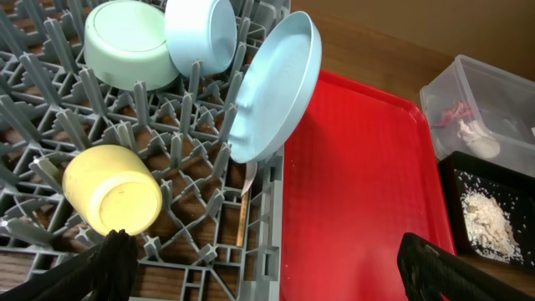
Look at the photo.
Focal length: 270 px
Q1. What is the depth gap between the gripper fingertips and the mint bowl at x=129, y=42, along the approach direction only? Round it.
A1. roughly 0.26 m

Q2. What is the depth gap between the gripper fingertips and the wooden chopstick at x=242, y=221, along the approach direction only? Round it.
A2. roughly 0.19 m

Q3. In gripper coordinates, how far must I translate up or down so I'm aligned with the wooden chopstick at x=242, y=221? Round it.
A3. down: 0.15 m

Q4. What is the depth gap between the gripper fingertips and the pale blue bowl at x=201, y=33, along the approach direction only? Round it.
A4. roughly 0.27 m

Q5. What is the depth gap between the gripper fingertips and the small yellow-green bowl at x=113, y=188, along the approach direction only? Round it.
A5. roughly 0.10 m

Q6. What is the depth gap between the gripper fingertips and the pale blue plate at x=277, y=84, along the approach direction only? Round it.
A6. roughly 0.28 m

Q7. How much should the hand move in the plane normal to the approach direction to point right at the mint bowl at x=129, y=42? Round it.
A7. left: 0.16 m, then up: 0.05 m

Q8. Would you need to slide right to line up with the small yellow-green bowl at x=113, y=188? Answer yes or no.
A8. no

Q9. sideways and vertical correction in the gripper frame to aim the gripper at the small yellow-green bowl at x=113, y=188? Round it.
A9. left: 0.12 m, then down: 0.05 m

